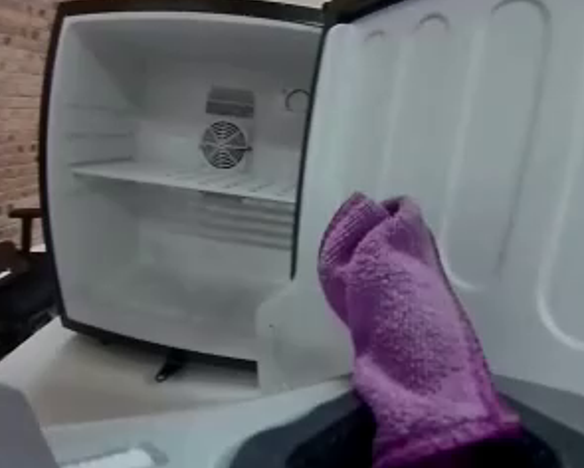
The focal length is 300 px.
Is the point at (511,28) more than 7 centimetres from where the picture was taken? Answer yes or no.
Answer: Yes
Next: the point at (303,86) or the point at (509,92), which is closer to the camera?
Answer: The point at (509,92)
Which sits in front relative to the camera, the point at (363,143) or the point at (173,357)?
Answer: The point at (363,143)
Depth to the point at (525,280), please. A rough figure will do.
Answer: 10 centimetres
How much distance lies between the point at (511,28) and the point at (173,357), point to point? A rough figure will do.
Answer: 52 centimetres
Quick one: depth of the point at (486,64)? A rough figure will do.
Answer: 11 centimetres
I'm wondering how far the point at (525,280) is from the point at (363,143). A rough figure will do.
Answer: 15 centimetres
Please give distance of the point at (303,86) from the point at (509,92). A rough figure will do.
Answer: 43 centimetres
